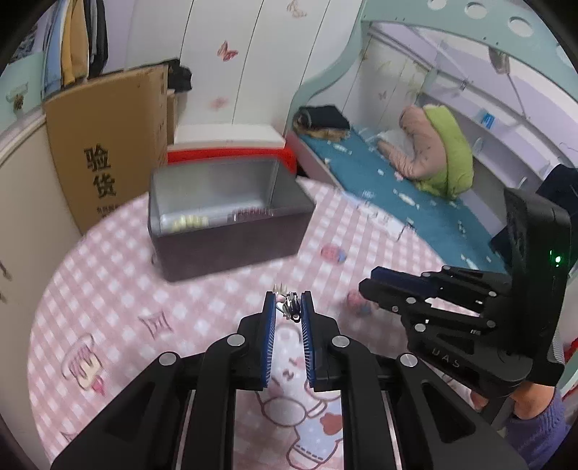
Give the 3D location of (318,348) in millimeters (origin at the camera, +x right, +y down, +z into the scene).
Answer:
(11, 41, 79)

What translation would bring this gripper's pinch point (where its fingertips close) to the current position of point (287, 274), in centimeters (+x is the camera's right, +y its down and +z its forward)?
(-0.3, -0.2, 9.8)

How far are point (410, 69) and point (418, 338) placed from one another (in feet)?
6.986

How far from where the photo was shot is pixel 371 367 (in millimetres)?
64

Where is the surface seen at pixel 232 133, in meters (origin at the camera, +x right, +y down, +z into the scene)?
(-0.349, -0.650, 1.195)

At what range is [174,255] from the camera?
162 mm

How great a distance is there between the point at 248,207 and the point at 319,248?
0.105m

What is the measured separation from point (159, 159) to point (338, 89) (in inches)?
52.04

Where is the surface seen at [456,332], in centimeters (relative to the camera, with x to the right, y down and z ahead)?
(9.9, 5.4, 9.9)

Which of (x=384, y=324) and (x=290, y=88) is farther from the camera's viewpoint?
(x=290, y=88)

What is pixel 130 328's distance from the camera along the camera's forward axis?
147 millimetres

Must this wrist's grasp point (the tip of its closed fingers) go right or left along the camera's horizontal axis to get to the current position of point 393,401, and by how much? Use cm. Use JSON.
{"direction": "right", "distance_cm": 3.7}

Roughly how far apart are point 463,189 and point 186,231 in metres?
1.647

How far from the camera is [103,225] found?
0.205m

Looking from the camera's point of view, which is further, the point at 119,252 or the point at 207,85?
the point at 207,85

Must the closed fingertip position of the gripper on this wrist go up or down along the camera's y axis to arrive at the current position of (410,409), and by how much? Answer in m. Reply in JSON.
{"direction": "down", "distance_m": 0.016}

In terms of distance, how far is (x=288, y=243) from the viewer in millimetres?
224

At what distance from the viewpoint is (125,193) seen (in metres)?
0.685

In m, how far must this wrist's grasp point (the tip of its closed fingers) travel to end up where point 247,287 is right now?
0.087

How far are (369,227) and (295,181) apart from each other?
0.149 metres

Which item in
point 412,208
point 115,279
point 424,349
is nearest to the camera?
point 424,349

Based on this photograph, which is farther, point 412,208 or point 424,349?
point 412,208

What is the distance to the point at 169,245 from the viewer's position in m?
0.152

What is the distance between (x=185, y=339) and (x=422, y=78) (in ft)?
7.686

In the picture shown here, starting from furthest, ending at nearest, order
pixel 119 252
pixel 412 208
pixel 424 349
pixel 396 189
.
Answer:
1. pixel 396 189
2. pixel 412 208
3. pixel 119 252
4. pixel 424 349

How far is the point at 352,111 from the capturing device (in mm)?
1516

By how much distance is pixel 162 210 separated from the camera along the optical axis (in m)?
0.227
